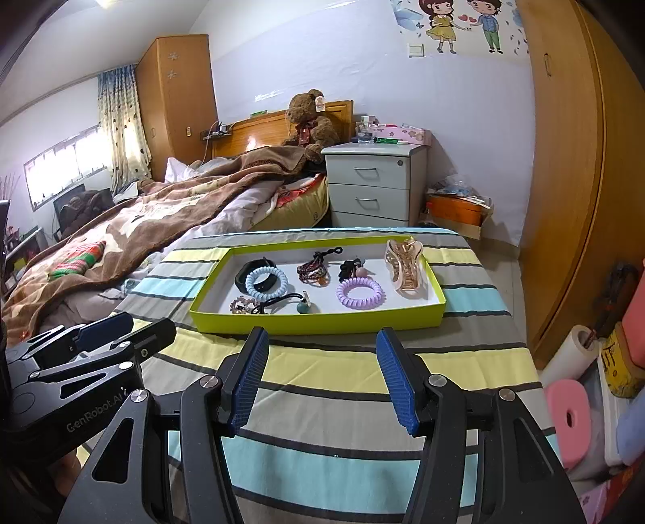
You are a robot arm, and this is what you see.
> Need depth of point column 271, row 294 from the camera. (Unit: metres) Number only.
0.29
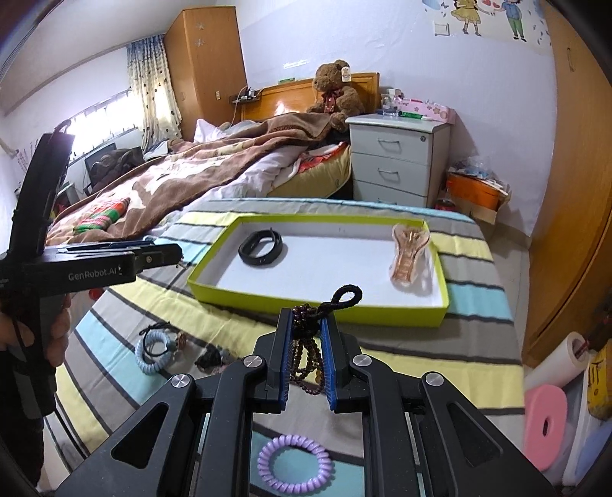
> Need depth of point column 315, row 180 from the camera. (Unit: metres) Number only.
0.97
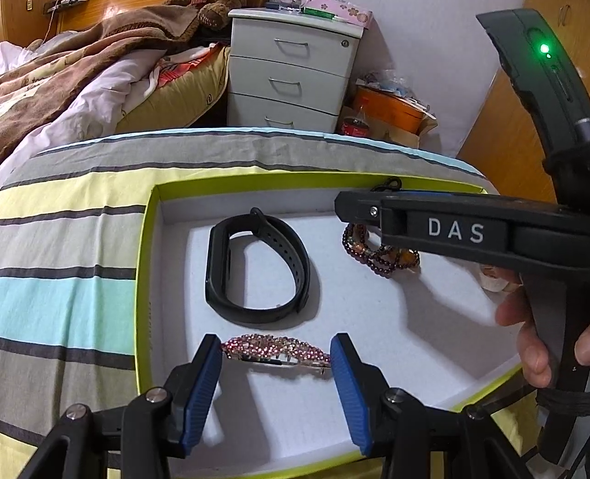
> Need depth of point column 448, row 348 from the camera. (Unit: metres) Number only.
0.15
